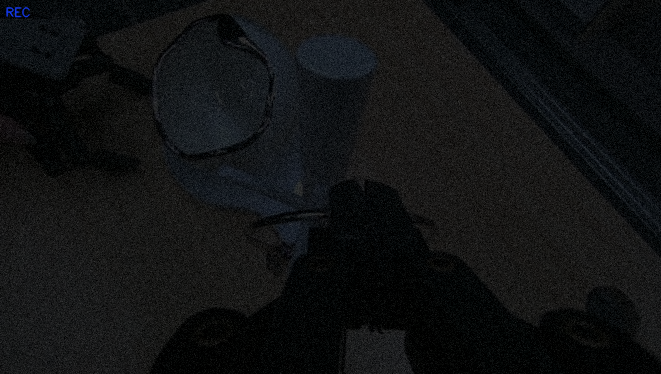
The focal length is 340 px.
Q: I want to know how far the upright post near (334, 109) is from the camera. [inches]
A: 3.6
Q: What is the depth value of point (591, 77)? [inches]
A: 48.5
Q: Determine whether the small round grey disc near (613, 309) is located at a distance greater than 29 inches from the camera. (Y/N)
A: N.
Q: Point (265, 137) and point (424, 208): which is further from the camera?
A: point (424, 208)
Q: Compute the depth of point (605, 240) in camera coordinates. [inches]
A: 13.5
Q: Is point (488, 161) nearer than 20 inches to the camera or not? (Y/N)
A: Y.
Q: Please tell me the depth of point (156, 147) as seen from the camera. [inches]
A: 14.0
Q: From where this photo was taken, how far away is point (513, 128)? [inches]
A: 15.4
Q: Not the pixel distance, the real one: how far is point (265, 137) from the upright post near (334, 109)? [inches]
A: 7.4
